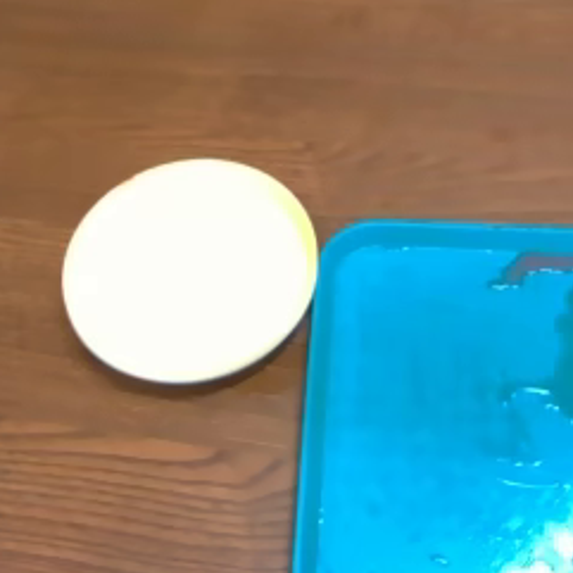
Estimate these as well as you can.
Which way, up or down in the image, would the wet tray near (x=398, y=357) have to slide to end up at the plates near (x=189, y=269)? Answer: up
Can you tell me if the plates near (x=189, y=269) is narrow enough for a gripper that opens to 0.1 meters? True or false? Answer: False
Which side of the image would the wet tray near (x=398, y=357) move toward on its way to the plates near (x=189, y=269), the left or the right? Answer: left
